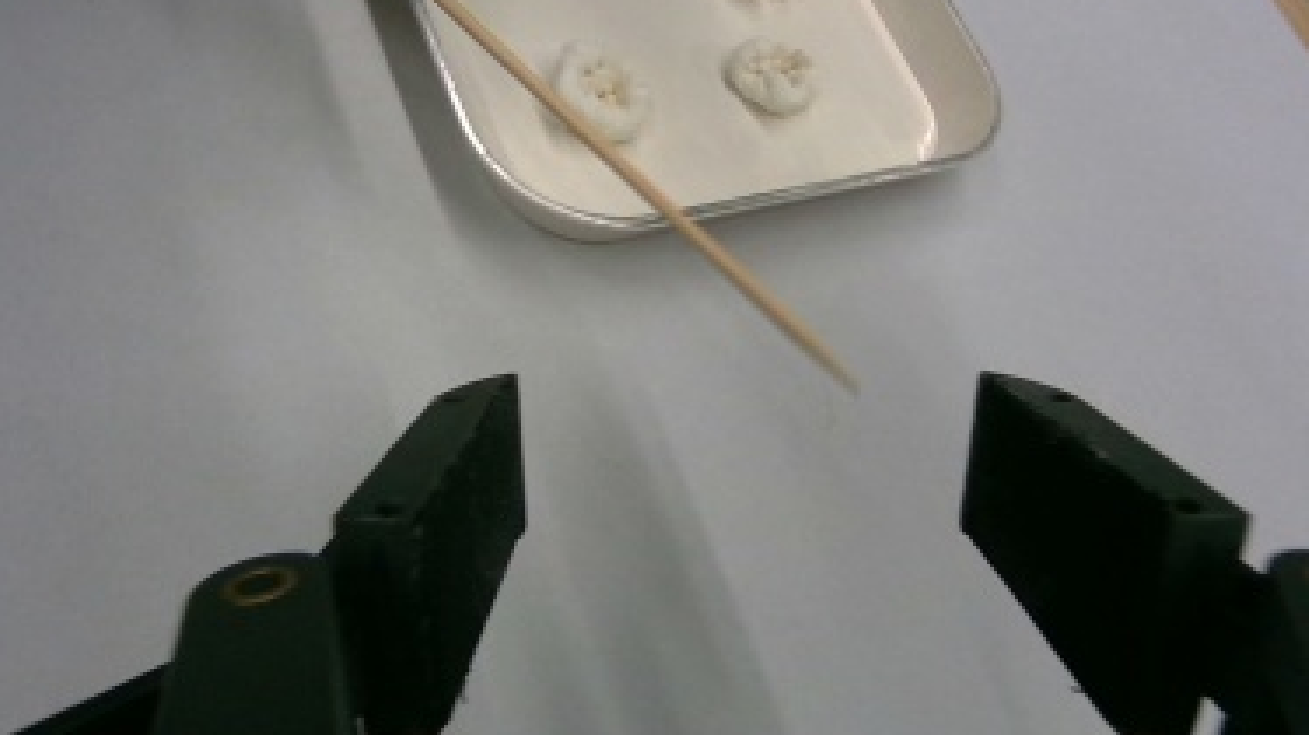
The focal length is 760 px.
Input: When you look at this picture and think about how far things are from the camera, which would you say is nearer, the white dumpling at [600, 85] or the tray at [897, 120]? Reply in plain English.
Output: The white dumpling sits closer.
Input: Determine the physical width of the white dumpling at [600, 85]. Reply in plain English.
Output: Around 0.9 inches across.
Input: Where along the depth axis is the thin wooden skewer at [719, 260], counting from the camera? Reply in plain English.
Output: 6.6 inches.
